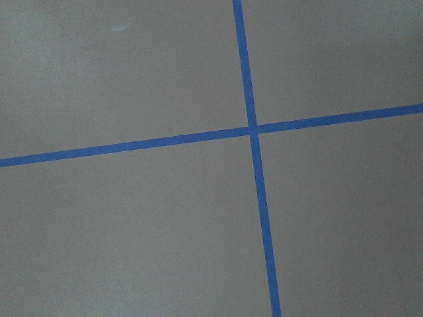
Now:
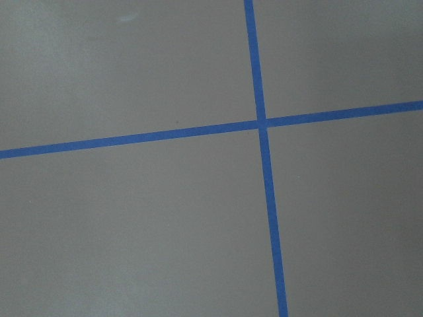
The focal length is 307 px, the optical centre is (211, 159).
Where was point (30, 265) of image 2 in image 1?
[27, 272]
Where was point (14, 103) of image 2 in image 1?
[9, 113]
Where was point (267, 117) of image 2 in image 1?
[258, 123]
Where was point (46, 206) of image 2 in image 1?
[42, 214]
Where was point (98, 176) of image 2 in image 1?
[92, 184]
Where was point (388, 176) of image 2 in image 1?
[377, 180]
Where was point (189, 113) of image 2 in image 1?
[181, 120]
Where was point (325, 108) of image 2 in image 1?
[315, 114]
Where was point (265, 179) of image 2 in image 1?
[257, 184]
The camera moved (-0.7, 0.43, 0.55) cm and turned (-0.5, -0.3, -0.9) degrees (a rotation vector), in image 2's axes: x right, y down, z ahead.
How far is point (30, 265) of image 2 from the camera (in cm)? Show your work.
Same point in image 1: (27, 272)
Lens distortion: small
Without the rotation = (27, 272) rotated by (0.5, 0.3, 0.9) degrees = (28, 266)
Disparity in x = 28 - 30 = -2 px, too small to triangulate
Depth ≈ 37.8 cm
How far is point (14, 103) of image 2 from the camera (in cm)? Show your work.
Same point in image 1: (9, 113)
Lens distortion: small
Without the rotation = (9, 113) rotated by (0.5, 0.3, 0.9) degrees = (12, 107)
Disparity in y = 107 - 103 = 4 px, too small to triangulate
Depth ≈ 37.8 cm
